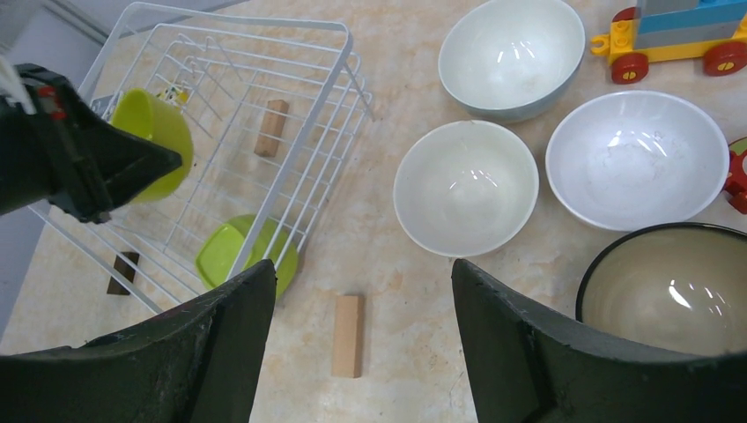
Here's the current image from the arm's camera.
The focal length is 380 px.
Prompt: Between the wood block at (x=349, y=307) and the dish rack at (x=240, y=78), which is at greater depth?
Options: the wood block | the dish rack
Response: the dish rack

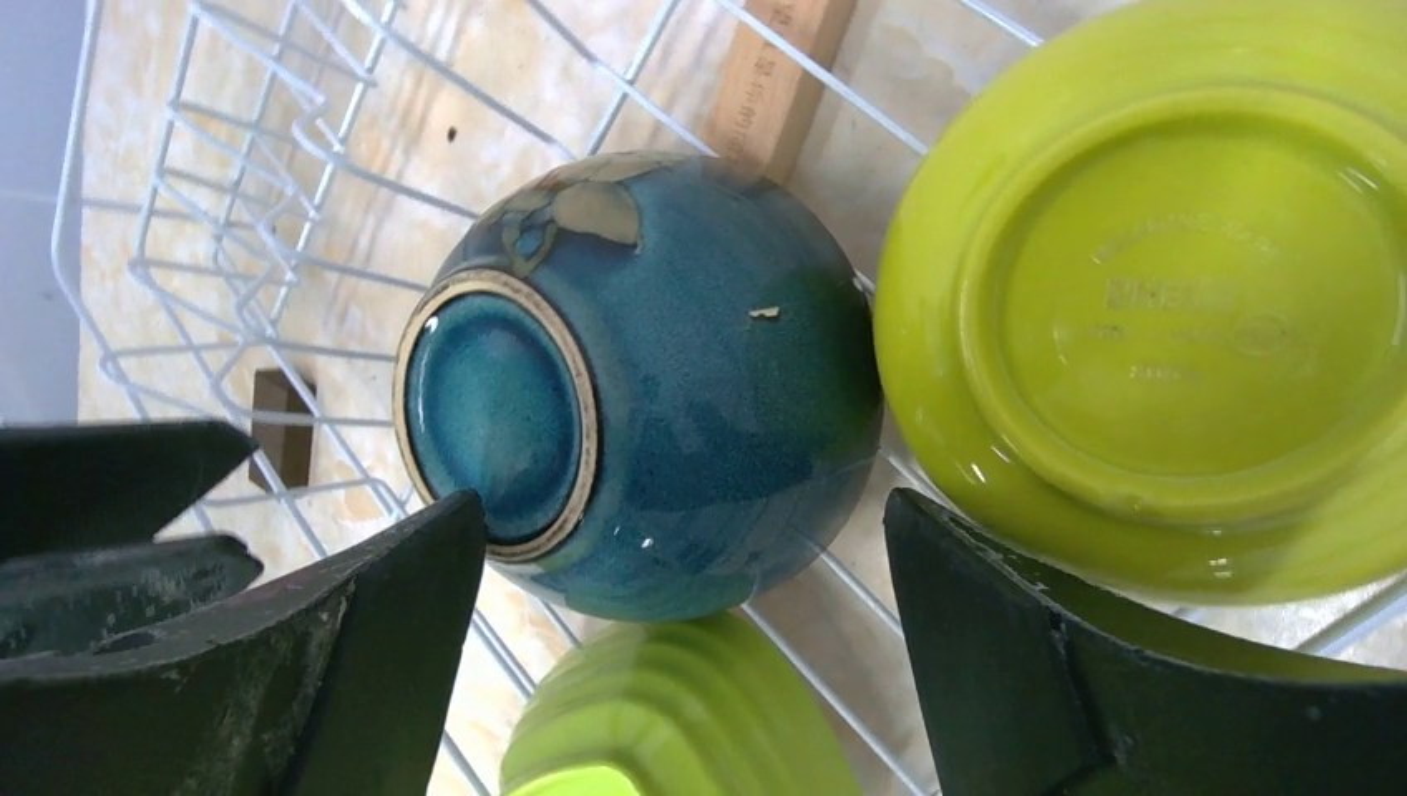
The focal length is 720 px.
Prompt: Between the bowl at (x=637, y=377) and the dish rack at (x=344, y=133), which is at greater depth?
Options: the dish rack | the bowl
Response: the dish rack

